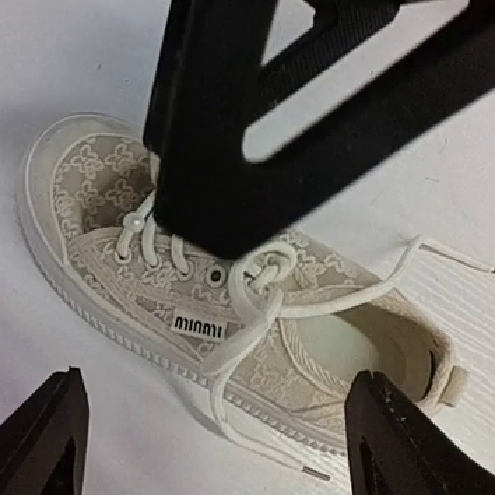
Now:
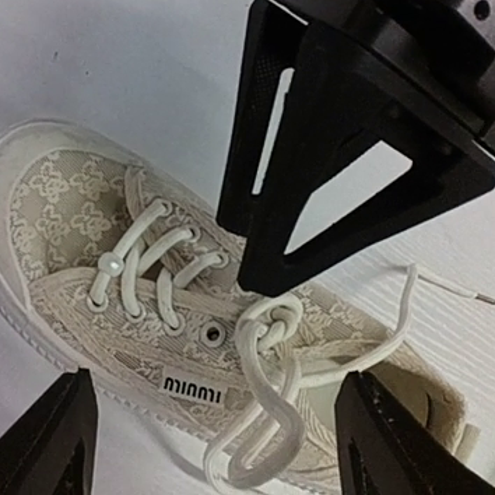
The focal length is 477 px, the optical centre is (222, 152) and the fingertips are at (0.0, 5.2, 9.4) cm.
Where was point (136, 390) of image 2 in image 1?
[152, 333]
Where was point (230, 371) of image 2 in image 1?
[229, 307]
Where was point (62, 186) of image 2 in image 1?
[98, 165]
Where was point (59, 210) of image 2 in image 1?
[95, 185]
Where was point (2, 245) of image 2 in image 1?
[46, 211]
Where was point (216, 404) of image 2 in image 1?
[217, 339]
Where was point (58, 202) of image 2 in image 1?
[94, 178]
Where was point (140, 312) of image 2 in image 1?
[157, 262]
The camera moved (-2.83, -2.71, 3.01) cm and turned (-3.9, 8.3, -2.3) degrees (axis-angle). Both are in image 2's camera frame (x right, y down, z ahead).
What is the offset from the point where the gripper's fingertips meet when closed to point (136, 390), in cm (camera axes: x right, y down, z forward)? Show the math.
Same point in image 1: (152, 333)
Lens distortion: too large to triangulate
Estimated depth ~ 16.3 cm
Right of the camera ~ -3.3 cm
Down from the camera ~ 9.0 cm
From the fingertips = (right, down, depth) - fingertips = (-3.3, 9.0, 16.3) - (0.0, 5.2, 9.4) = (-3.3, 3.8, 6.9) cm
Between the fingers? no
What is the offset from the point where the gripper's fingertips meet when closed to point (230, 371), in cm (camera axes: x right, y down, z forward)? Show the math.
Same point in image 1: (229, 307)
Lens distortion: too large to triangulate
Estimated depth ~ 15.2 cm
Right of the camera ~ 0.2 cm
Down from the camera ~ 7.5 cm
From the fingertips = (right, down, depth) - fingertips = (0.2, 7.5, 15.2) - (0.0, 5.2, 9.4) = (0.2, 2.3, 5.8) cm
Between the fingers? no
